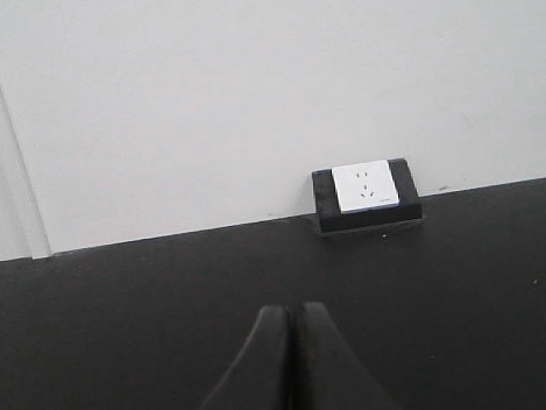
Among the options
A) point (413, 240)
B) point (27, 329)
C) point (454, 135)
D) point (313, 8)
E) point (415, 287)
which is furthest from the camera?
point (454, 135)

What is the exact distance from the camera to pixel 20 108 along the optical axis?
82.5 cm

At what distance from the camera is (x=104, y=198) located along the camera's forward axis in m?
0.876

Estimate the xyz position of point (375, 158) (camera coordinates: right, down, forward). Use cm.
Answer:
(15.7, -7.1, 86.9)

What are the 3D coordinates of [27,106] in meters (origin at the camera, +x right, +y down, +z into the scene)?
(-0.347, -0.140, 0.825)

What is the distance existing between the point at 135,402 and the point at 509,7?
2.283ft

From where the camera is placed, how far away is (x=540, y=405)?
42.8cm

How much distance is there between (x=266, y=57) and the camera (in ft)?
2.660

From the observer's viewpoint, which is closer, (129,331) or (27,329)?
(129,331)

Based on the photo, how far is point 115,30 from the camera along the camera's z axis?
79.3 cm

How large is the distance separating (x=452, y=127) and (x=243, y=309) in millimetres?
436

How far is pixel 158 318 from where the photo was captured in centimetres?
65.3

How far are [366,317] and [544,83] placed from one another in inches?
19.30

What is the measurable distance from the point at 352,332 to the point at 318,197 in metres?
0.299

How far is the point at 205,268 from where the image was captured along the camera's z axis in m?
0.758

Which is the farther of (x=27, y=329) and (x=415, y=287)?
(x=27, y=329)

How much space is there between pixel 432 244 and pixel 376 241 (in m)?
0.073

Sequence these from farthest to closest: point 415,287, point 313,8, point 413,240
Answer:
point 313,8, point 413,240, point 415,287

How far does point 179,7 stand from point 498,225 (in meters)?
0.517

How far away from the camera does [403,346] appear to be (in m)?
0.526

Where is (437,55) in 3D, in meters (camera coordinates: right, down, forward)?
(0.236, -0.215, 0.814)

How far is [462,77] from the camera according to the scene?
0.827 meters
